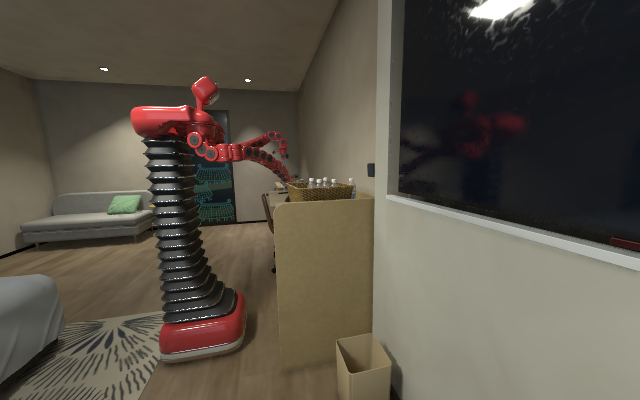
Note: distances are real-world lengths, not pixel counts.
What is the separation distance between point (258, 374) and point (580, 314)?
4.991ft

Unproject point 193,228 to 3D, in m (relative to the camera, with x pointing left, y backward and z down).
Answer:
(0.828, -1.534, 0.186)

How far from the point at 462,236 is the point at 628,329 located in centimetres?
36.8

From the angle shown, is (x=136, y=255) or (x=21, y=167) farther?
(x=21, y=167)

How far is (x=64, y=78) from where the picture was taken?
387.1cm

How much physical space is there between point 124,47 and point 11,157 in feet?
8.431

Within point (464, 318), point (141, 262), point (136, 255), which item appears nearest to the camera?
point (464, 318)

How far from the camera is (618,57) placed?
41.9cm

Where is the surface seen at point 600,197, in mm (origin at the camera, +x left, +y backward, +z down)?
(-539, -451, -5)

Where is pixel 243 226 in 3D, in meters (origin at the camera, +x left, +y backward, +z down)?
(1.551, -4.755, 0.537)

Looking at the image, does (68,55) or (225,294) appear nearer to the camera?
(225,294)

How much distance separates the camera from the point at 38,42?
2.750m

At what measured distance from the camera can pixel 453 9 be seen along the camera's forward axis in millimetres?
764

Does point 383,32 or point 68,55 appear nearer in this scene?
point 383,32

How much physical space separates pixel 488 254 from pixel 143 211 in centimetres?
510.2

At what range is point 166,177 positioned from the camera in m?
1.355

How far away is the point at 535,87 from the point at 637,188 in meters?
0.285

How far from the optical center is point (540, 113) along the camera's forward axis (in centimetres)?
54.1

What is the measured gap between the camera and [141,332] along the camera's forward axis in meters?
1.767

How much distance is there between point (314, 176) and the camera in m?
3.625

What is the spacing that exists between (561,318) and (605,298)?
0.327 ft

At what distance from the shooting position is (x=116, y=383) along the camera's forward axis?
1.354 meters

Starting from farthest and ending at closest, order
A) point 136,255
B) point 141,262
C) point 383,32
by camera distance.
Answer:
point 136,255 → point 141,262 → point 383,32
